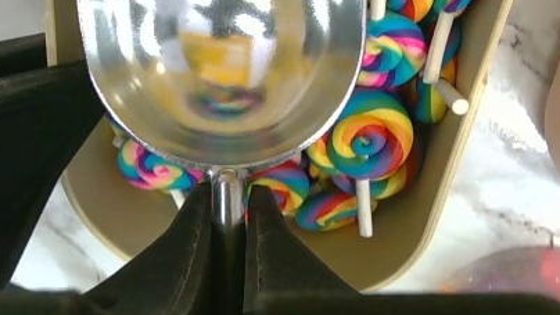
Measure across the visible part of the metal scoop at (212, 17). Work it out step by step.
Actual size: about 5.9 cm
Opposite edges: (81, 29), (364, 5)
Size in the image = sqrt((364 - 81)^2 + (29 - 5)^2) = 284 px
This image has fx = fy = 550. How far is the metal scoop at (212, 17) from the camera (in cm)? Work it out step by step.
Distance = focal length * actual size / size in the image = 550 * 5.9 / 284 = 11.4 cm
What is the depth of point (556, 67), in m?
0.159
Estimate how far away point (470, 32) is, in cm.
12.7
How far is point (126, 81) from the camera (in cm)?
11.8
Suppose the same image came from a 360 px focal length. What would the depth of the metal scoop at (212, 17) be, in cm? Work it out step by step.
Distance = focal length * actual size / size in the image = 360 * 5.9 / 284 = 7.5 cm
